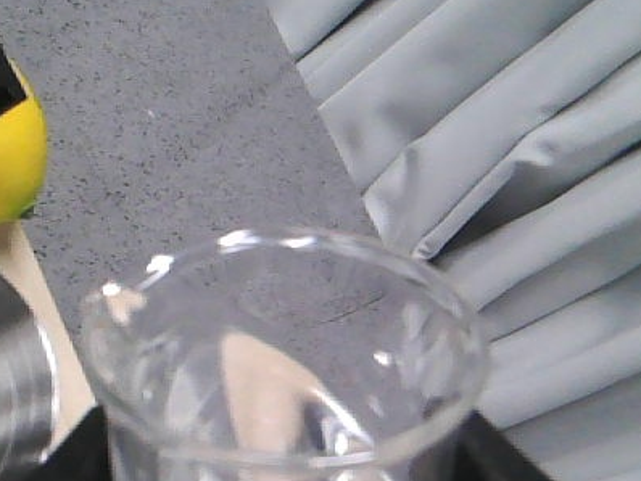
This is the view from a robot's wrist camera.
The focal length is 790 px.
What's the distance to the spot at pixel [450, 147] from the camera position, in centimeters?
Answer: 56.9 centimeters
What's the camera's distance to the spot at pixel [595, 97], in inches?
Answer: 19.8 inches
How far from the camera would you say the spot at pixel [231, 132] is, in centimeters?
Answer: 51.9 centimeters
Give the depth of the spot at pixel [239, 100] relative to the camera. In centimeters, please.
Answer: 54.6 centimeters
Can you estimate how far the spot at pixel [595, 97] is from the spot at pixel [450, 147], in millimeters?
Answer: 105 millimeters
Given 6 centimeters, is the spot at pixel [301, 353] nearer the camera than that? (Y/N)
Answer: N
